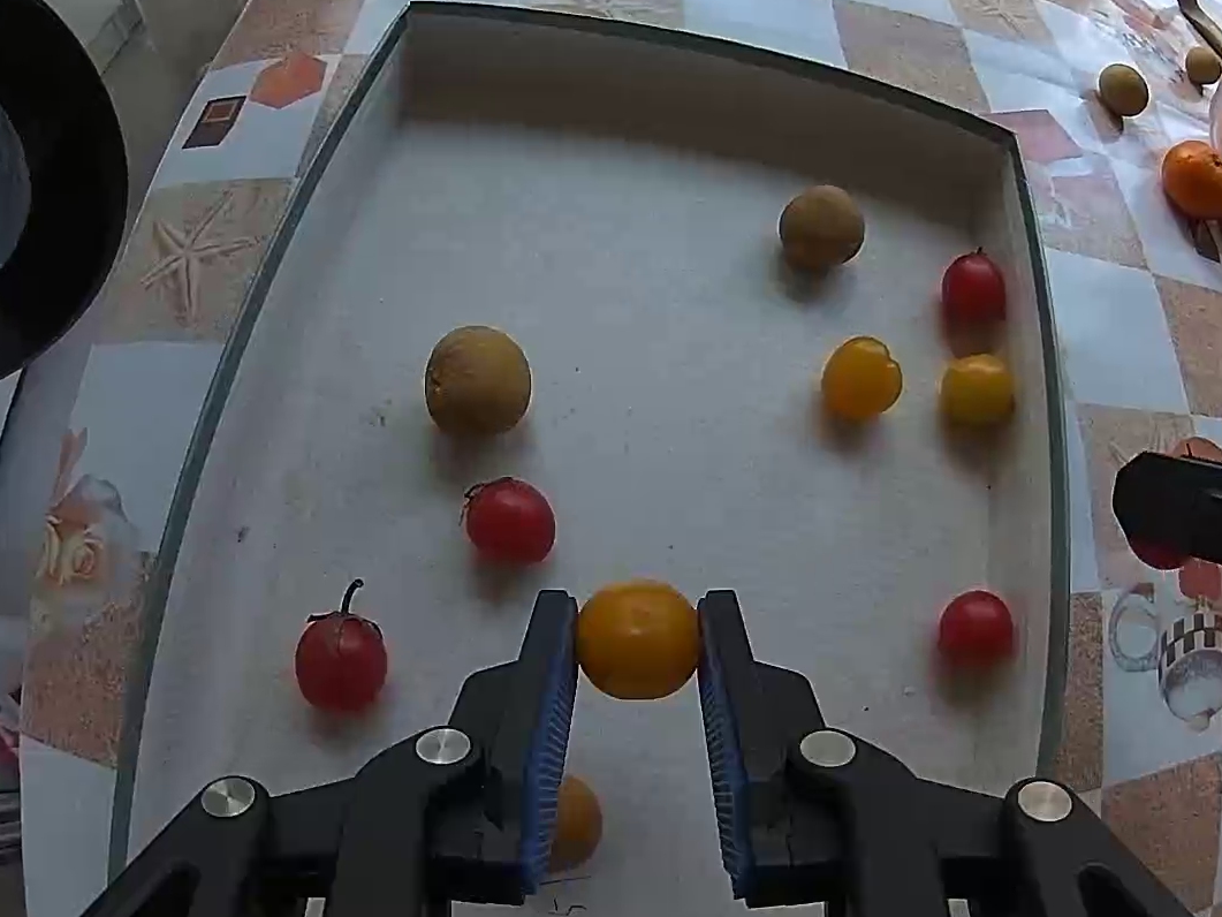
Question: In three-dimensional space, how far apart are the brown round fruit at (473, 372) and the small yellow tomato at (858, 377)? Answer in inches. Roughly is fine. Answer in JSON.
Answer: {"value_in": 4}

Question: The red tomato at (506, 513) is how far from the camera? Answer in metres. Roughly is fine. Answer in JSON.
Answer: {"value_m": 0.16}

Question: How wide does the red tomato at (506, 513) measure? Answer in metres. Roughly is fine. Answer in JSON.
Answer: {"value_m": 0.02}

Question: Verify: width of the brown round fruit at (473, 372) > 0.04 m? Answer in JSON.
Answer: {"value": false}

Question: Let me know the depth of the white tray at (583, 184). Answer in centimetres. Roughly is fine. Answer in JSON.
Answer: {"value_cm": 21}

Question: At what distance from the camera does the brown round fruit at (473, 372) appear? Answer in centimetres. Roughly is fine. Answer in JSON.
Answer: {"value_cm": 16}

